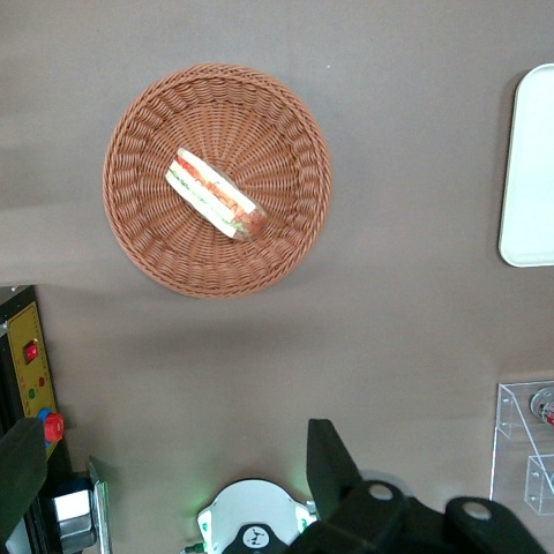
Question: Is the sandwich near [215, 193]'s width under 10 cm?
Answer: Yes

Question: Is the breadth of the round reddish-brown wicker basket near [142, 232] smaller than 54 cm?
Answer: Yes

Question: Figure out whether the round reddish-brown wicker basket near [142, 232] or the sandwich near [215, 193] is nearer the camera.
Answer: The sandwich is closer.

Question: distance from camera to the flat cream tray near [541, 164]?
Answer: 60.1 cm or so.

